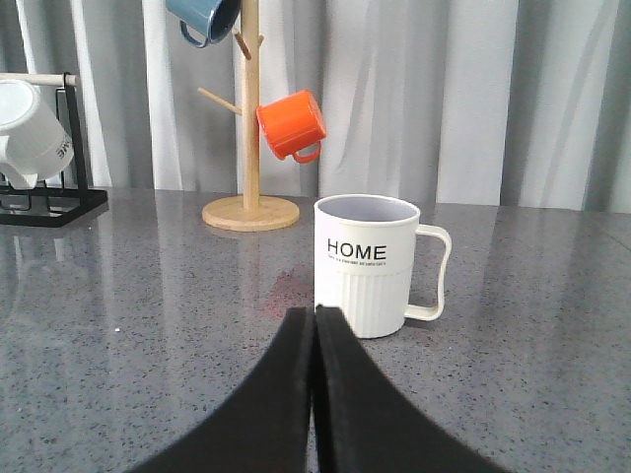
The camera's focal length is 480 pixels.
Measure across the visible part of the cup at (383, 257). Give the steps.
True span ≈ 11.6 cm
Opposite edges: (383, 196), (383, 335)
Span in pixels = 335 − 196 = 139 px
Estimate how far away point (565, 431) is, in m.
0.29
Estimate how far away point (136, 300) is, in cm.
42.9
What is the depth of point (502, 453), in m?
0.27
